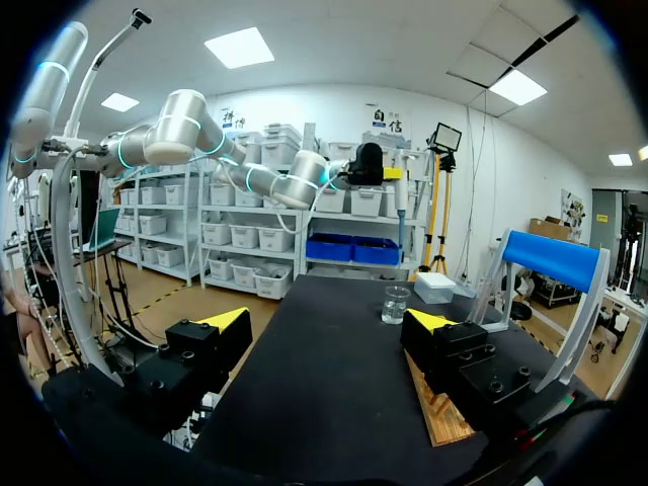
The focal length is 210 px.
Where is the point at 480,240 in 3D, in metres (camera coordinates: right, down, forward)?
(2.019, 0.056, 2.320)

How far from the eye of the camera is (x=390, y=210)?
183.7cm

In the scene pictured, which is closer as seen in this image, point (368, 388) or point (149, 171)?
point (368, 388)

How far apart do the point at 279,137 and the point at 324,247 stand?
1137 millimetres

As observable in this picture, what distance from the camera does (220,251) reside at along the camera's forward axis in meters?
2.459

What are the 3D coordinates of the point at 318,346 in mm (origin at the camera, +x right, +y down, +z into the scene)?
(-20, 224, 392)

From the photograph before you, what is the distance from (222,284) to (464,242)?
9.715ft

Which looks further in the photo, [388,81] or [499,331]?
[388,81]

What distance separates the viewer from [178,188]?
6.580ft

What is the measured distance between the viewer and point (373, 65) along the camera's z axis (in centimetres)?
175.1

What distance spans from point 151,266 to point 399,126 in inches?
149.57

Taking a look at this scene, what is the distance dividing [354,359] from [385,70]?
2.627 m

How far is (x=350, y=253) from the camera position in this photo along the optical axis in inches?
75.90

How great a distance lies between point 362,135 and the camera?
229.4cm

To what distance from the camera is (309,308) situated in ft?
1.838

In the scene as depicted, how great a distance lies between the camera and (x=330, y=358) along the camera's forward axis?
14.01 inches
